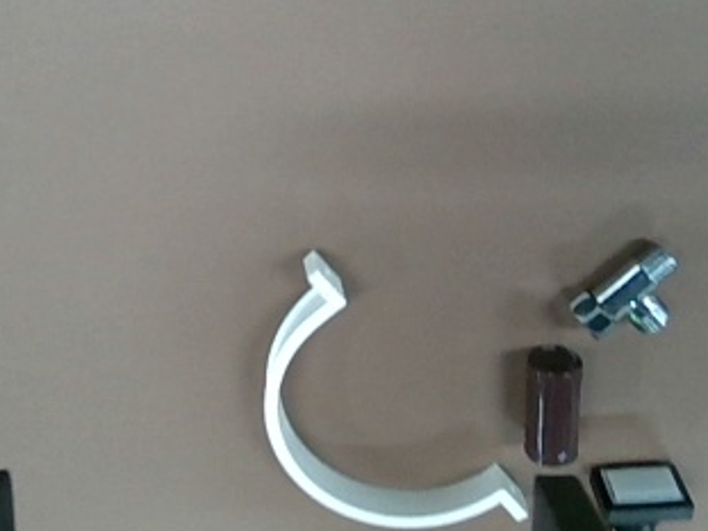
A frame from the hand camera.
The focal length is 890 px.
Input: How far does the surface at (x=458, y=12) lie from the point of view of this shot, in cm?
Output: Roughly 42.1 centimetres from the viewpoint.
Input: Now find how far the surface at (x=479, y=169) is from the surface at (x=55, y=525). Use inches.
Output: Roughly 13.0 inches.
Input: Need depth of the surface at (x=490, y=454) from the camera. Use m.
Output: Close to 0.531 metres.
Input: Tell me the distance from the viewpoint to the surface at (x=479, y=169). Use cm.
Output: 45.5 centimetres or so.
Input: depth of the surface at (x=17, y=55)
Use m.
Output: The camera is 0.420 metres from the surface at (x=17, y=55).
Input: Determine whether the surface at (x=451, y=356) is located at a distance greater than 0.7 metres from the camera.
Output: No
